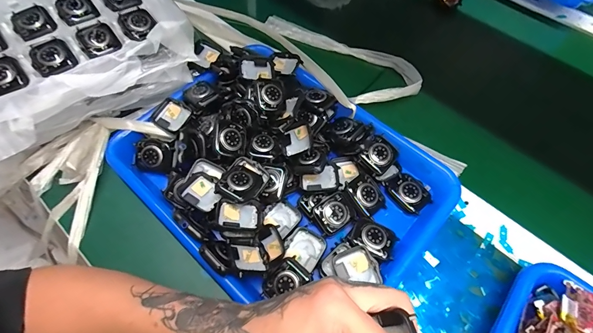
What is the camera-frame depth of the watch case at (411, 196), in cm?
35.2
